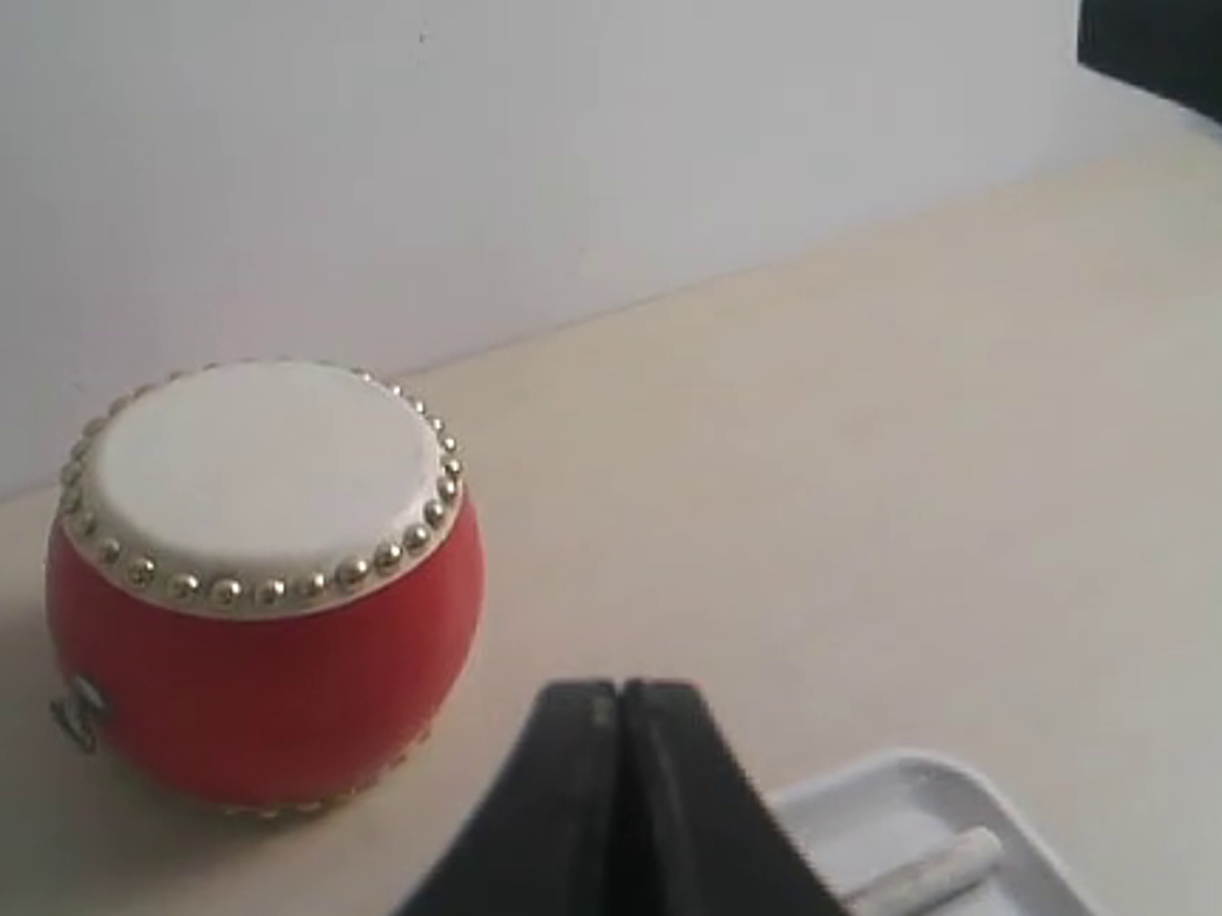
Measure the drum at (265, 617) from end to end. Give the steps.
Physical size: about 14.8 cm
Endpoints: (265, 364), (265, 812)
Size in the image = 812 - 364 = 448 px
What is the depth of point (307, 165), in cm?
58.3
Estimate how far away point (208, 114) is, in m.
0.543
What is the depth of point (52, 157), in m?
0.515
